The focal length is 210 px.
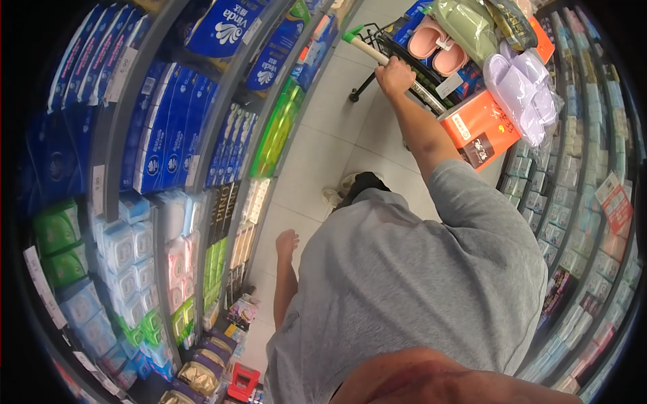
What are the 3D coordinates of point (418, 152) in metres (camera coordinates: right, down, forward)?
(0.153, -0.106, 0.344)

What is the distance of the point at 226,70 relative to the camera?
0.453 metres

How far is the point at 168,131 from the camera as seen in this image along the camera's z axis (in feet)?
1.201

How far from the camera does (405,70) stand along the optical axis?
0.414 meters

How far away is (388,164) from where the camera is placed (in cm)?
131.4

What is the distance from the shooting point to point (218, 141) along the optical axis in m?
0.616

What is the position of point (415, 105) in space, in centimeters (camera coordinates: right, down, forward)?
(16.6, -21.4, 35.9)

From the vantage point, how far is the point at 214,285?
1027mm

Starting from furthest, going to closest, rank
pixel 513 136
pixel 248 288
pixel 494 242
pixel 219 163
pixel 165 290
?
pixel 248 288 > pixel 219 163 > pixel 165 290 > pixel 513 136 > pixel 494 242

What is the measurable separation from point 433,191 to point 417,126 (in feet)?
0.442

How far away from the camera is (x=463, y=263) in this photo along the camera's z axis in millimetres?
163

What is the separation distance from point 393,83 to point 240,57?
1.500 ft

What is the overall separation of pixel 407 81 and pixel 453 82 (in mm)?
146

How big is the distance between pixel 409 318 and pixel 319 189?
1.286 meters

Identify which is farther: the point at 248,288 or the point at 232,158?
the point at 248,288

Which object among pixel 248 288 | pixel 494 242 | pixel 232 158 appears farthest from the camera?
pixel 248 288

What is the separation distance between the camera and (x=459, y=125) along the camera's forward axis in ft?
1.267

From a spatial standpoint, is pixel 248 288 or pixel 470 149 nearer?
pixel 470 149

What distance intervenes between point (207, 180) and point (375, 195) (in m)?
0.569

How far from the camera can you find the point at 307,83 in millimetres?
1080

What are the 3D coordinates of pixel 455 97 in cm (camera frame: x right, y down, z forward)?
(35.5, -33.0, 46.1)

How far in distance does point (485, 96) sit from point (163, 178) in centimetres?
84.1
